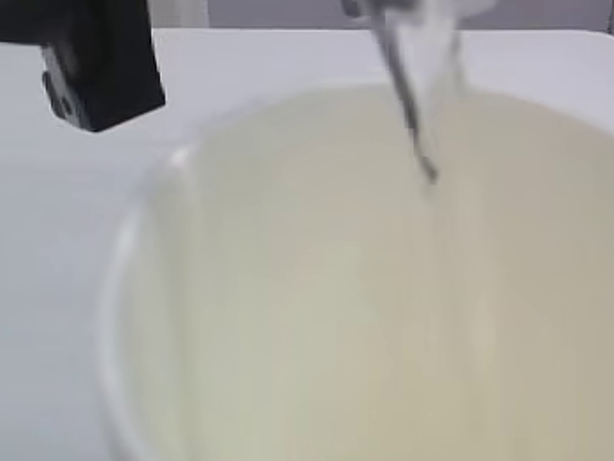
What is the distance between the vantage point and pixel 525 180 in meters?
0.113

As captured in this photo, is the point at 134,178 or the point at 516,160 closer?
the point at 516,160

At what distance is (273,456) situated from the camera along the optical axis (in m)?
0.134

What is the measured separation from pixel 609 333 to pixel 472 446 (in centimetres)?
3.7

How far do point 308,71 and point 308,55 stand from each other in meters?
0.026

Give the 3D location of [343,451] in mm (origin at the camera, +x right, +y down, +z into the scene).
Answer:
(6, 36, 141)

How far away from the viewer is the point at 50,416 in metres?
0.279

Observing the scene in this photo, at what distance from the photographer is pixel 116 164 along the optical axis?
16.60 inches

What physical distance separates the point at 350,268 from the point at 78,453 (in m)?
0.169

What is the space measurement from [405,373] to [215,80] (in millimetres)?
391

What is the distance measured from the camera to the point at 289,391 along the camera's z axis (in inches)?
5.16

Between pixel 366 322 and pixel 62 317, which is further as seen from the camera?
pixel 62 317

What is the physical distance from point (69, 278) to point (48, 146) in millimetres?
120

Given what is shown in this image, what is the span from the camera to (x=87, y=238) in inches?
14.45

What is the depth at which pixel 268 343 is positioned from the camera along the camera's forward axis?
0.125 metres

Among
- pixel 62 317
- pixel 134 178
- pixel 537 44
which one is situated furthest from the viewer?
pixel 537 44

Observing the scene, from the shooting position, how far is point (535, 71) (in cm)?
47.8

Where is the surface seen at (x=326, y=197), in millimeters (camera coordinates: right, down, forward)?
(3, -4, 118)

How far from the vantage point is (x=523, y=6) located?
4.867ft

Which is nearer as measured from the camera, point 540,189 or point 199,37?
point 540,189

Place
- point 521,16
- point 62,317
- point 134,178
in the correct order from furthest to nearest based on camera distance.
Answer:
point 521,16 → point 134,178 → point 62,317

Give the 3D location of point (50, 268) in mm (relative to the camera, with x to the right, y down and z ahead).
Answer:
(-100, 15, 350)

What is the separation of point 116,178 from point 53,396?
0.146 m
